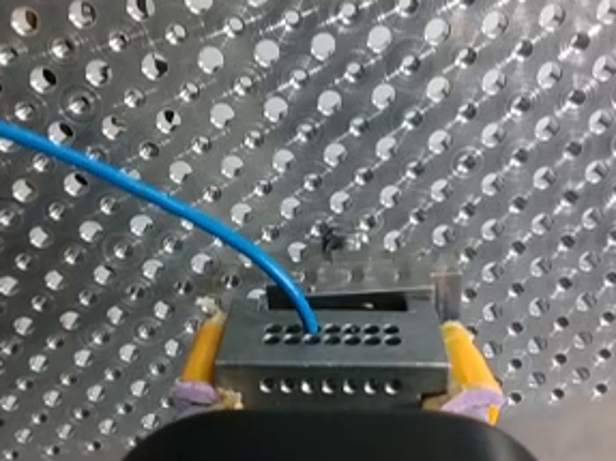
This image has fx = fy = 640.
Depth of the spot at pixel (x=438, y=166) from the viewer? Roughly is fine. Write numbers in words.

Twenty-five centimetres

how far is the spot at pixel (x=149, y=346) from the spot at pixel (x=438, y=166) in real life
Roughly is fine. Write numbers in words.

Fifteen centimetres

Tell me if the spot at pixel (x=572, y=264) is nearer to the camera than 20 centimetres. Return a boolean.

False

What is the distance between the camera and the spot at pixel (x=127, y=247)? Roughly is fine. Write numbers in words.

Twenty-seven centimetres

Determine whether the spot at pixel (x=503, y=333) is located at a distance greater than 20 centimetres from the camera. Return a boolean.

True

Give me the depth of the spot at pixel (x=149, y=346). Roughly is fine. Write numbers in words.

Twenty-nine centimetres

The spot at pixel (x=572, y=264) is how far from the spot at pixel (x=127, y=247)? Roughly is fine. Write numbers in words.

Nineteen centimetres

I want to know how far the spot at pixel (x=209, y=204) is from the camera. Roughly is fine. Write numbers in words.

Twenty-six centimetres

